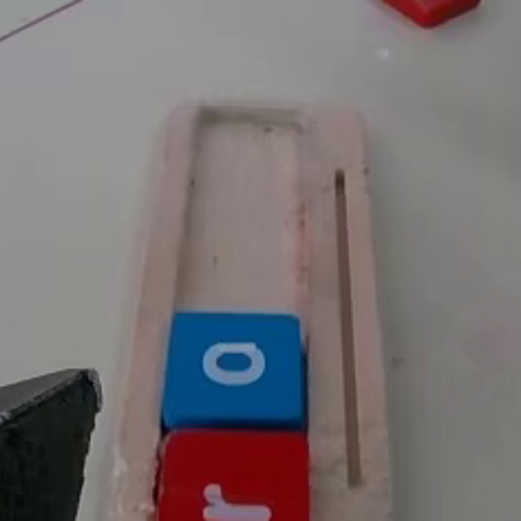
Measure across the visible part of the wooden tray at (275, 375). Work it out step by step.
Real size ≈ 6.0 cm
Opposite edges: (124, 375), (383, 375)
Apparent size = 383 − 124 = 259 px
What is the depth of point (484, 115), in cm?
27.6
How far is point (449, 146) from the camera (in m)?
0.263
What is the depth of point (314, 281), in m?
0.222
